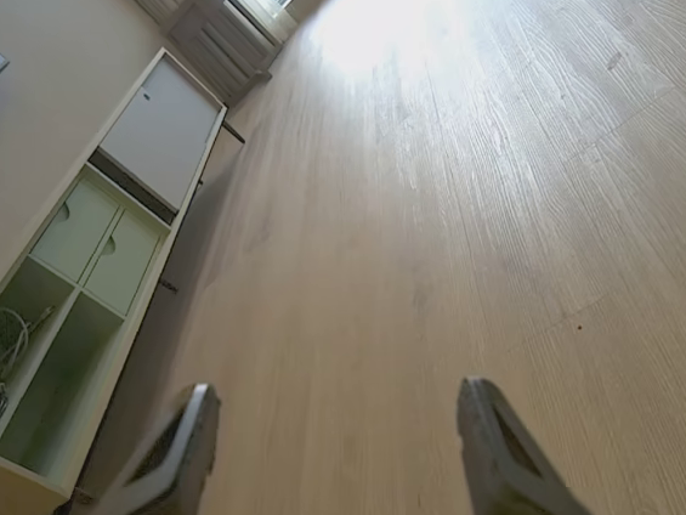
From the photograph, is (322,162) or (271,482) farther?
(322,162)

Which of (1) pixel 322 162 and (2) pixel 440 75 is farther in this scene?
(1) pixel 322 162

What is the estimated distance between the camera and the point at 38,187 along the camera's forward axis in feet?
6.868

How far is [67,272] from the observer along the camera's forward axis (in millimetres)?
1529

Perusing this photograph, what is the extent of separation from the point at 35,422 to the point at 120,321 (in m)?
0.366

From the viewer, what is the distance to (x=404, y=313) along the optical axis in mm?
1009

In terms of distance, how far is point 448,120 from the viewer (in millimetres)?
1345

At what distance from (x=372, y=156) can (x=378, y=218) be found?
0.956 ft

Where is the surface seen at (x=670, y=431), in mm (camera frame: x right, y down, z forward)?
(311, 166, 563)

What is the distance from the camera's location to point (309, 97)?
7.874 ft

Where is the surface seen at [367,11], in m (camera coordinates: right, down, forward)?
(0.100, -1.014, 2.568)

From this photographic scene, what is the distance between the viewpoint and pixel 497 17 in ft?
4.945

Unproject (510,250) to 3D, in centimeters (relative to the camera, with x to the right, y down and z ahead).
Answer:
(25.0, -0.8, 90.8)

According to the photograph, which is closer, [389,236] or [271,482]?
[271,482]

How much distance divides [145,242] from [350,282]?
2.842 ft

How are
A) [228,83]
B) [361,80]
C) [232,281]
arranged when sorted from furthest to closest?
[228,83] → [361,80] → [232,281]

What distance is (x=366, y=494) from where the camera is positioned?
80.8 cm

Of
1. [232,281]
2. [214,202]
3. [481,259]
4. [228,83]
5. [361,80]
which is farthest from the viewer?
[228,83]

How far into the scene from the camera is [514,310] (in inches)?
32.44

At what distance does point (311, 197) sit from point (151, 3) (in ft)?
7.633

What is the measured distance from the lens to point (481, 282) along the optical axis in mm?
915

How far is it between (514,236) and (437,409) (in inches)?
11.72

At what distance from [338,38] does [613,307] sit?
2.260 metres
